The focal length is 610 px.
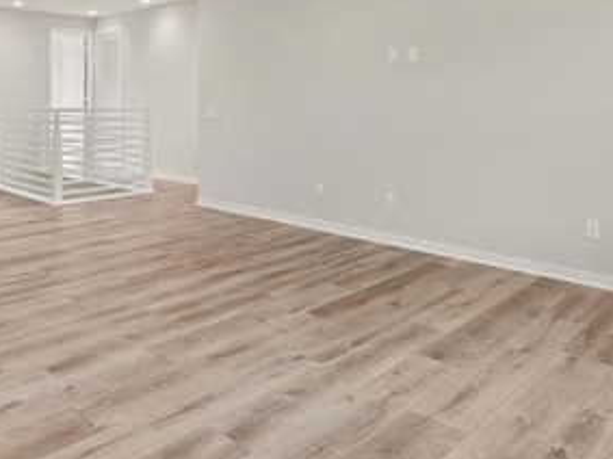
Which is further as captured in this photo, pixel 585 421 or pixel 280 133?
pixel 280 133

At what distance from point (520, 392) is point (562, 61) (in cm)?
280

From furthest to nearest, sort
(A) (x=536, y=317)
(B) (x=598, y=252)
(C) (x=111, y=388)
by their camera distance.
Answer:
(B) (x=598, y=252)
(A) (x=536, y=317)
(C) (x=111, y=388)

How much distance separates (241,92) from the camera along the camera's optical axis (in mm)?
6821

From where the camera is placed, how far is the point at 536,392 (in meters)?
2.86

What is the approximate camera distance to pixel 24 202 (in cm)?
714

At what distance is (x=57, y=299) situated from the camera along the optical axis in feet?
11.9

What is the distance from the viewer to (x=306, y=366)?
9.61 feet

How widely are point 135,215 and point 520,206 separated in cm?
380

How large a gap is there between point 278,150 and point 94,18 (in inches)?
235

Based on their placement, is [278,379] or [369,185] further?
[369,185]

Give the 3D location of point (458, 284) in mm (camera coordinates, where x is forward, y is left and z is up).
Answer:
(4493, -998, -375)

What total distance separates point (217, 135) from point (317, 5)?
1.92 meters

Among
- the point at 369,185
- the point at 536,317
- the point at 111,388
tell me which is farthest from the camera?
the point at 369,185

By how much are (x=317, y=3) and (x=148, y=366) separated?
173 inches

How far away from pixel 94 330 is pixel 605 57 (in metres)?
3.80

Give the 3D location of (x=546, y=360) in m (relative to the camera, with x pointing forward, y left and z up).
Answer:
(3.24, -1.12, -0.63)

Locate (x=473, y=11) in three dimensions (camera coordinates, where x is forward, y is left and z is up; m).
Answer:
(5.07, -1.26, 1.72)

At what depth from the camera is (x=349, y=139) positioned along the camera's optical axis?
595 cm

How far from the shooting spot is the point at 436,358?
3139 millimetres

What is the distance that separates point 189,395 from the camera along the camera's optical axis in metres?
2.54

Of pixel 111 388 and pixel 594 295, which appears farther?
pixel 594 295

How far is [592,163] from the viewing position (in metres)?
4.64
